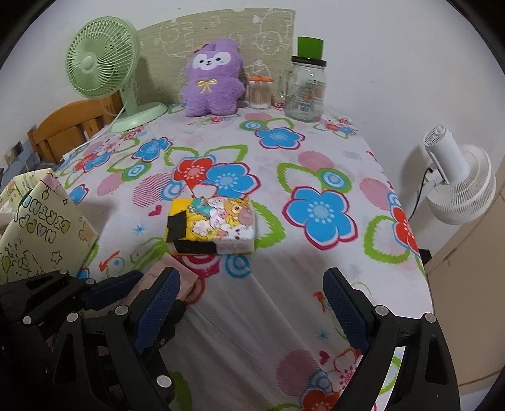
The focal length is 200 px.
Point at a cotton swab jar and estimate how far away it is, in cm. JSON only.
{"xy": [259, 93], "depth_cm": 39.0}
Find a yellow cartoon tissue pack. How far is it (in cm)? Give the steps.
Location: (215, 224)
Edges: (166, 226), (255, 224)
Apparent size = sqrt((255 - 166)^2 + (226 - 224)^2) = 89 px
Actual size ≈ 7.4 cm
Distance = focal length * actual size / apparent size = 200 * 7.4 / 89 = 16.6 cm
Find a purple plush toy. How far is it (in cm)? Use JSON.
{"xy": [215, 79], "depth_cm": 33.8}
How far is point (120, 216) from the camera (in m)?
0.191
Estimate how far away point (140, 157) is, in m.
0.278
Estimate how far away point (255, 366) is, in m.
0.103
